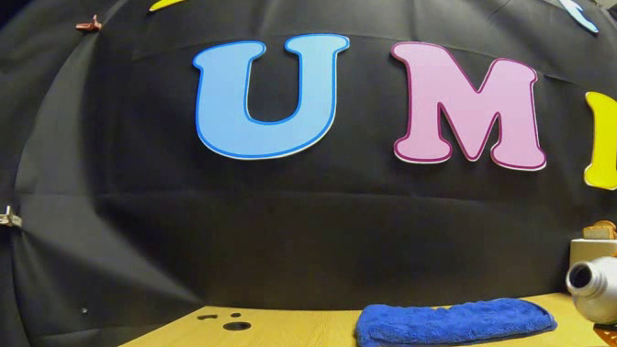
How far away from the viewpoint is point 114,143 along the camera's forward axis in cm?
60.6

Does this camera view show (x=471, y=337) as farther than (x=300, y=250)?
No

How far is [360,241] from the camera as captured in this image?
0.588 m

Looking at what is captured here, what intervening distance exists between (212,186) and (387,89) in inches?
16.73

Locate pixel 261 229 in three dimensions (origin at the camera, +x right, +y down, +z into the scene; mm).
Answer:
(-99, 126, 602)

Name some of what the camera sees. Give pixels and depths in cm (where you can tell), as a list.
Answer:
- folded blue towel (453, 321): 40.2 cm
- bottle (603, 290)
- white toaster (590, 247): 46.1 cm

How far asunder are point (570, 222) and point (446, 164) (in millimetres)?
410

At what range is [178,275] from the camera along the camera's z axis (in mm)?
609

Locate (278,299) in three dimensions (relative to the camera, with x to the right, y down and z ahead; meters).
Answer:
(-0.074, 0.308, 0.598)

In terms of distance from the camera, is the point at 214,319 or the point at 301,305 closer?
the point at 214,319

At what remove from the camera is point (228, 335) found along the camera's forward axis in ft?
1.460

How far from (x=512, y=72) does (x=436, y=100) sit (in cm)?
25.3

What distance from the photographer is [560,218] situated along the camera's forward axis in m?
0.548

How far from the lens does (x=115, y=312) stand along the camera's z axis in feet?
1.707

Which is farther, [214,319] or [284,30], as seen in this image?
[284,30]

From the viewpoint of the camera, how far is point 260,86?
600 mm

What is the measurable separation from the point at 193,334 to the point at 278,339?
6.45 inches

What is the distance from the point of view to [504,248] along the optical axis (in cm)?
56.1
